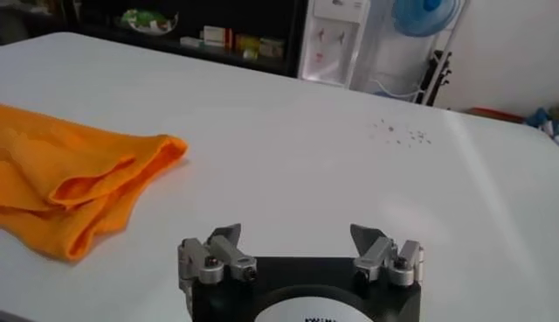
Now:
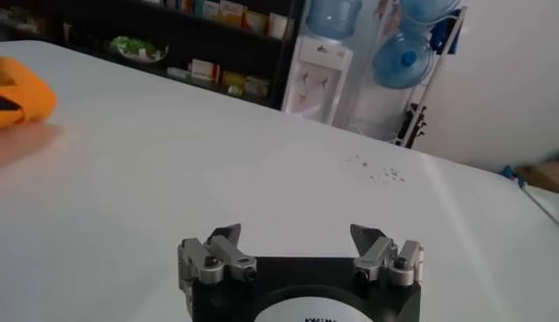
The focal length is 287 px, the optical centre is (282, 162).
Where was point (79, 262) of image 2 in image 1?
[156, 243]
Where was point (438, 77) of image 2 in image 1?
[465, 18]
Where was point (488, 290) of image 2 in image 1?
[511, 243]
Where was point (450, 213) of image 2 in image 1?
[476, 172]
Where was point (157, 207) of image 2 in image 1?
[208, 190]
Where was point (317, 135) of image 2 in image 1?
[341, 102]
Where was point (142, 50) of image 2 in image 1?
[153, 22]
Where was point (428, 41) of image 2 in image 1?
out of view
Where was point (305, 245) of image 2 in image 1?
[340, 214]
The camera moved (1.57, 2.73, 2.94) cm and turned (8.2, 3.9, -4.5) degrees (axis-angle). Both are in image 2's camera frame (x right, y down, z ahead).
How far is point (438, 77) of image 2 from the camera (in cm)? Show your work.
Match in image 1: (465, 18)
Lens distortion: small
Without the rotation = (465, 18) rotated by (-8.2, -3.9, 4.5) degrees = (438, 83)
Disparity in y = 83 - 77 = 6 px, too small to triangulate
Depth by eye ~ 176.2 cm
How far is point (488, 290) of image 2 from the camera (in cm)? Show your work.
Match in image 1: (511, 243)
Lens distortion: small
Without the rotation = (511, 243) rotated by (-8.2, -3.9, 4.5) degrees = (484, 302)
Disparity in y = 302 - 290 = 12 px
Pixels from centre = 302 - 162 = 140 px
Depth = (focal length * move down - pixels from centre * move ahead) / disparity = (287 * 2.73 - 140 * 2.94) / 12 = (783.51 - 411.6) / 12 = 371.91 / 12 = 31.0 cm
